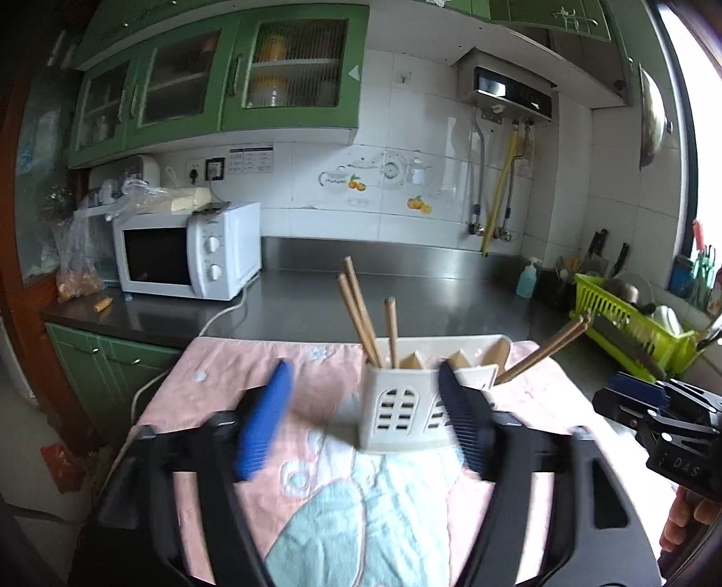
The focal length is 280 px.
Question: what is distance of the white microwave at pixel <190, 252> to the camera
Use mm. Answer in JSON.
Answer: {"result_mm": 620}

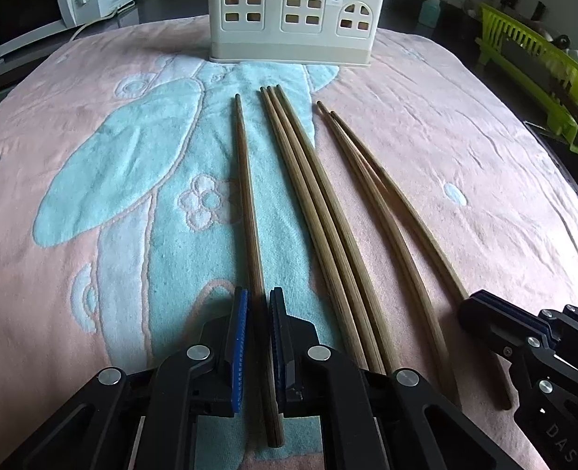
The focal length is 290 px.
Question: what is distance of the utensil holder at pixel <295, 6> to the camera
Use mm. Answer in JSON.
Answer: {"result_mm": 226}

